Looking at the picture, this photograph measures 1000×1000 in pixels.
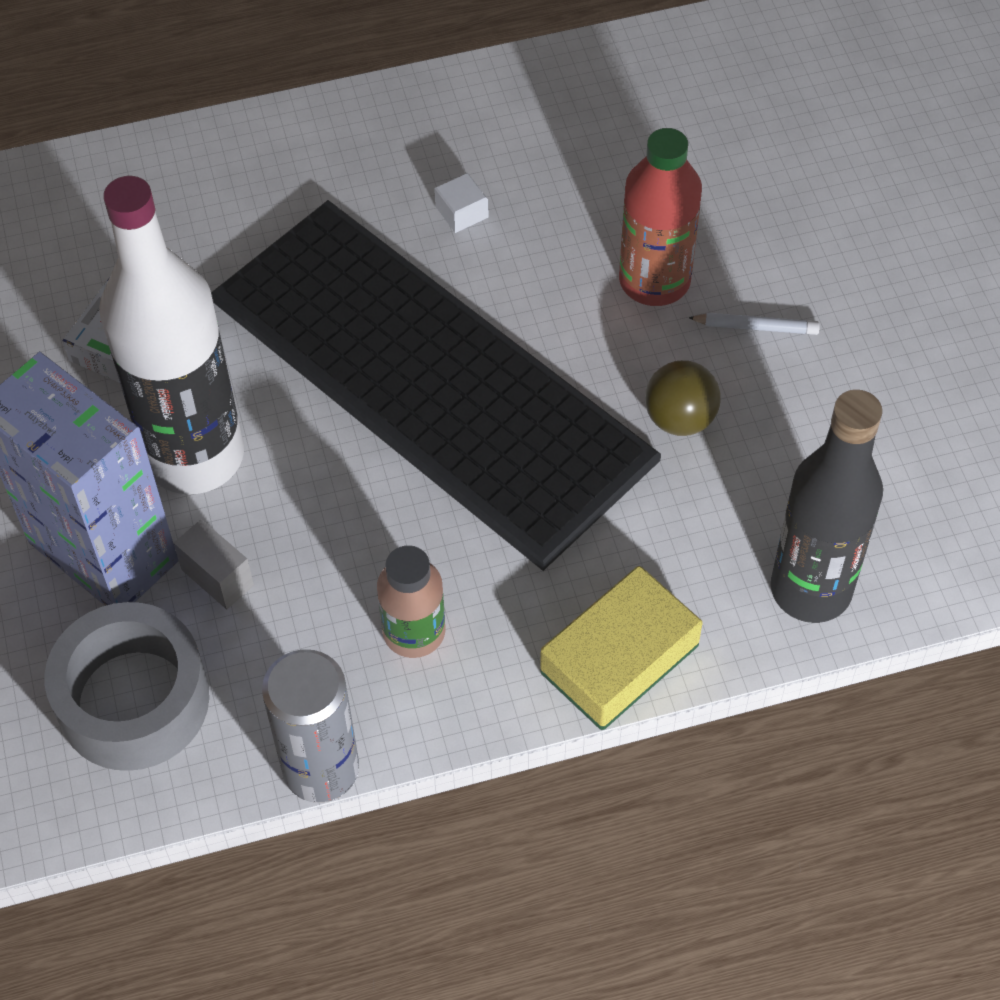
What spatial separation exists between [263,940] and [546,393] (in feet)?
3.123

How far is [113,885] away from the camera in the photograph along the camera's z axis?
225.4 cm

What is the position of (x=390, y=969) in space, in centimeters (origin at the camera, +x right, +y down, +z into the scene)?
(-12.1, 51.7, 220.2)

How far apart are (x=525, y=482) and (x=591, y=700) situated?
0.191m

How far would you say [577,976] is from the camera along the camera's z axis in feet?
7.205

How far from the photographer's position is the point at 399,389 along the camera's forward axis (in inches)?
59.88

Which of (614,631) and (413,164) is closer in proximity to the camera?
(614,631)

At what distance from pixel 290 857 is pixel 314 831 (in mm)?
41

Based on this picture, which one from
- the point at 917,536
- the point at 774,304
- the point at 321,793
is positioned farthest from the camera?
the point at 774,304

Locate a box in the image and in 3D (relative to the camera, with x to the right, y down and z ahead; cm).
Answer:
(82, 483), at (-27.0, -1.1, 129.5)

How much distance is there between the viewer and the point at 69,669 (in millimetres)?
1372

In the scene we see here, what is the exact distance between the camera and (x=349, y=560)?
1.464 meters

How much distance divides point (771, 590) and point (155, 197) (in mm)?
605

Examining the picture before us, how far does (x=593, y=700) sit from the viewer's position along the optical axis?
1365 millimetres

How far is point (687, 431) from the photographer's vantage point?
4.884ft

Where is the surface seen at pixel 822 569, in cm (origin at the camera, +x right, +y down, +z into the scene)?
(22.1, 4.8, 136.8)

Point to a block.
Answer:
(214, 564)

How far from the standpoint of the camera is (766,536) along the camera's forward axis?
147.1 cm

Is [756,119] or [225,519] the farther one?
[756,119]
